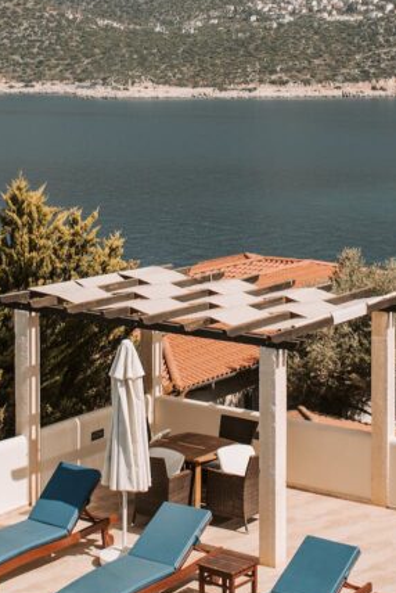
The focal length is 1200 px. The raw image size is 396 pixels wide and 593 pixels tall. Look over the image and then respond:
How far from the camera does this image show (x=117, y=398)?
31.3 ft

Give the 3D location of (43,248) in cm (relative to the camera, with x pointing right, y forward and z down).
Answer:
(-161, 1257, -50)

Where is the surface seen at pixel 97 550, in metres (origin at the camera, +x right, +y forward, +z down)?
(-0.80, 9.89, 2.01)

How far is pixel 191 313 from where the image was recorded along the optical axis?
973cm

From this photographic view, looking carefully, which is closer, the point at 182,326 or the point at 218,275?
the point at 182,326

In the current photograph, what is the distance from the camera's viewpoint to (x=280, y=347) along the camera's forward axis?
361 inches

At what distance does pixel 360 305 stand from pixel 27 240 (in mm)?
3985

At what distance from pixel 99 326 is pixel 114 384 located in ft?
9.57

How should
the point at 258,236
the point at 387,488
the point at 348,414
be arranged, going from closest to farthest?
the point at 387,488, the point at 348,414, the point at 258,236

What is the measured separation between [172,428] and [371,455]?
2262 millimetres

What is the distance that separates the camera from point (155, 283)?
1093 centimetres

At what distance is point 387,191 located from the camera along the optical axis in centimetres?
7946

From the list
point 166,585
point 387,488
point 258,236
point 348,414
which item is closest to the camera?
point 166,585

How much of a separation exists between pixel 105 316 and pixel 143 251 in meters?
47.9

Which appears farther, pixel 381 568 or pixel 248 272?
pixel 248 272

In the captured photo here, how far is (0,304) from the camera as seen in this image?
1171cm

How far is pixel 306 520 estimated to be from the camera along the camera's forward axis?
34.8 feet

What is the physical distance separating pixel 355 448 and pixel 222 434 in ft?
4.83

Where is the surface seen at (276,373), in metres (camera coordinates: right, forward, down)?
(0.59, 9.23, 0.57)

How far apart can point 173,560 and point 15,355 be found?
8.43 feet

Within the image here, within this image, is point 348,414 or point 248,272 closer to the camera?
point 348,414

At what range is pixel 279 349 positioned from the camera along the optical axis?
919 centimetres

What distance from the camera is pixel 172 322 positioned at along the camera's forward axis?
969 centimetres
